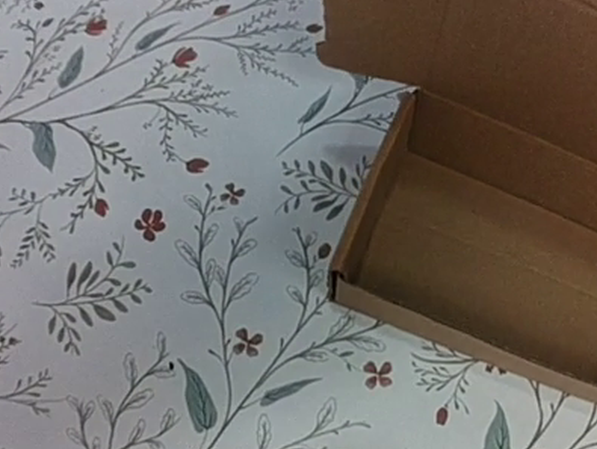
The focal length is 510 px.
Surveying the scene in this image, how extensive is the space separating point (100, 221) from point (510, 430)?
9.12 inches

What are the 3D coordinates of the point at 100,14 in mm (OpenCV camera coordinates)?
(-137, -139, 313)

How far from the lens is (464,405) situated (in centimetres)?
22.1

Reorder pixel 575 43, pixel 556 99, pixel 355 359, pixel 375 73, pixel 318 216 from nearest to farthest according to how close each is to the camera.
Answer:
pixel 575 43 → pixel 556 99 → pixel 375 73 → pixel 355 359 → pixel 318 216

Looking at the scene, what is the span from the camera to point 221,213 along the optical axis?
26.0 cm

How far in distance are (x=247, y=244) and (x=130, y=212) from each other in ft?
0.216

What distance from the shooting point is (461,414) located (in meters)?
0.220

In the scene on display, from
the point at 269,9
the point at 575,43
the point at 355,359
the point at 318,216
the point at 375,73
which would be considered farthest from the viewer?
the point at 269,9

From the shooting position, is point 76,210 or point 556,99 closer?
point 556,99

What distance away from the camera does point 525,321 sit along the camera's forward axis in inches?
9.11

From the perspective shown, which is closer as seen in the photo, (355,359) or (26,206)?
(355,359)

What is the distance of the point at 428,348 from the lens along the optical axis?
9.13 inches

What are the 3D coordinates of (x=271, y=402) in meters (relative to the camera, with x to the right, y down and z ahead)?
(-0.014, 0.082, 0.228)

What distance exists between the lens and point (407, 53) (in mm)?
194

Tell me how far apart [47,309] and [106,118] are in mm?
112

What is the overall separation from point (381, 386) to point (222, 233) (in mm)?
107

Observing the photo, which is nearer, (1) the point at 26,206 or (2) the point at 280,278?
(2) the point at 280,278

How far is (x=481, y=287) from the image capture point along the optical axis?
238 millimetres

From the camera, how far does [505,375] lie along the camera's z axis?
22.5 cm

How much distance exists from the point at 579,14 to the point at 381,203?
0.415 ft

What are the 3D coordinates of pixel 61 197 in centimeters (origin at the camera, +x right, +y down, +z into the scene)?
(-13.3, -1.5, 26.9)

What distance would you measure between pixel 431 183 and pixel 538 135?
0.219 ft

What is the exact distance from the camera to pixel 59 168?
27.5 centimetres
